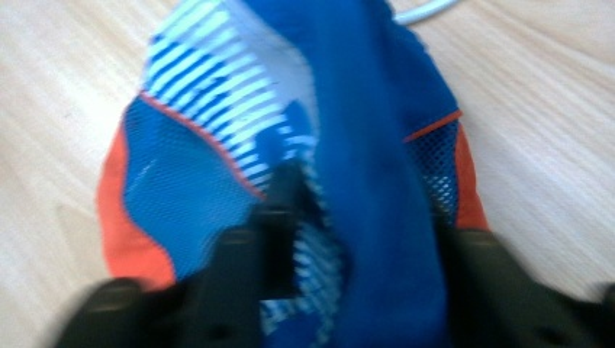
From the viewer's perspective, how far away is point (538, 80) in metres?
0.133

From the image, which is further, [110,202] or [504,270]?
[110,202]

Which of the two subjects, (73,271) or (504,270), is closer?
(504,270)

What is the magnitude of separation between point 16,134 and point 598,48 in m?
0.272

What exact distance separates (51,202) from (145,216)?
3.06 inches

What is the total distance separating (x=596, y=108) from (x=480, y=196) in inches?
2.35

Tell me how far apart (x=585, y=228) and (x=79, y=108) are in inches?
9.30

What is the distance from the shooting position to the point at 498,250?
6.8 centimetres

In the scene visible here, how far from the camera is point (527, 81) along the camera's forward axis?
0.437 ft

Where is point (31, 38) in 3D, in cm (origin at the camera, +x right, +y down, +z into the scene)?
(-14.2, -6.9, 16.1)

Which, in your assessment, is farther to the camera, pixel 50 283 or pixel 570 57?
pixel 50 283

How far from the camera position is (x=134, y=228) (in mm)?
123

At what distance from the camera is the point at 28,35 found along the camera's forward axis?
161 mm

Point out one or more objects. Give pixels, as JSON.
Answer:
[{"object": "cap", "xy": [305, 166]}]

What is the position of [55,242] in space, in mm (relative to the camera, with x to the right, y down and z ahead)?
(-124, 34, 154)

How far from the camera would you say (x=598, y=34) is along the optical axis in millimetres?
131

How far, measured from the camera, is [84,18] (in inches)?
6.22

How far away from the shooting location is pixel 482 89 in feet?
0.443
